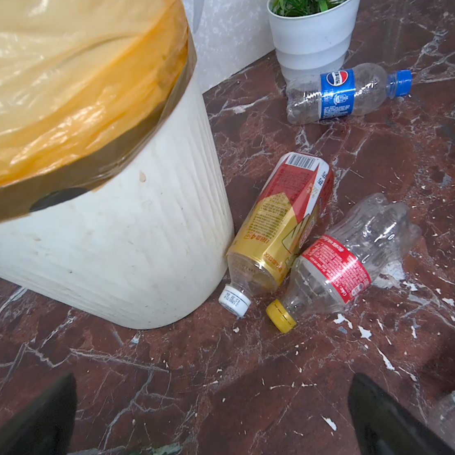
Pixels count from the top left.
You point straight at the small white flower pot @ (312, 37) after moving 14.7 cm to the right and 14.4 cm up.
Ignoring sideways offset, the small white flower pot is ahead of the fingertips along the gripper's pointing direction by 39.6 cm.
